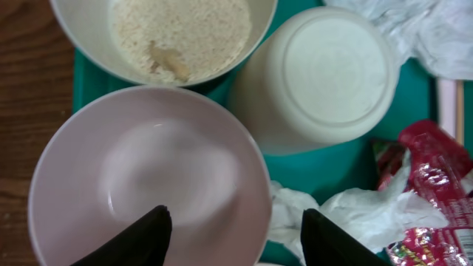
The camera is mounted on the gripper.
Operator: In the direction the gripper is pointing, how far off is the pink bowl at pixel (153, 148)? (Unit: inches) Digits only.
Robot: 2.6
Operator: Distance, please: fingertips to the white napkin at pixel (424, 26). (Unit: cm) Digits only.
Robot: 19.3
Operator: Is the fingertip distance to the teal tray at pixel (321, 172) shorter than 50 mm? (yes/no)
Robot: no
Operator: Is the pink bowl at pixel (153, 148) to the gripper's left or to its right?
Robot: left
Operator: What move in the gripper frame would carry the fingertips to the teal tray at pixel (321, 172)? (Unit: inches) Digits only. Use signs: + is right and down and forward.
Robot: 2.5, 1.4, 3.2
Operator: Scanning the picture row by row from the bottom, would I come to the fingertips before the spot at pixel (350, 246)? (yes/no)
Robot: no
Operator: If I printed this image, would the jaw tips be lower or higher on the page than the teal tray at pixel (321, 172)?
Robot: lower
